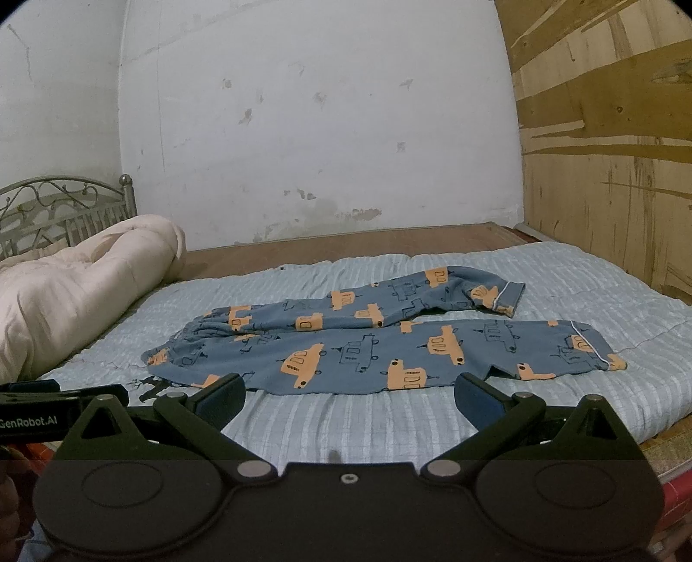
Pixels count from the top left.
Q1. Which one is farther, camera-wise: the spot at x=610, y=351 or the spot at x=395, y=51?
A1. spot at x=395, y=51

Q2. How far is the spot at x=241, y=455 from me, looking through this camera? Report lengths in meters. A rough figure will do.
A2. 0.06

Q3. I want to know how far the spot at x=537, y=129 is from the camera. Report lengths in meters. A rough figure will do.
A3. 1.11

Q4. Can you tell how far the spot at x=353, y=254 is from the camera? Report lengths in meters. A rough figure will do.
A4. 1.19

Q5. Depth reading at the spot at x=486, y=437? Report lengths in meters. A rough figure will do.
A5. 0.07

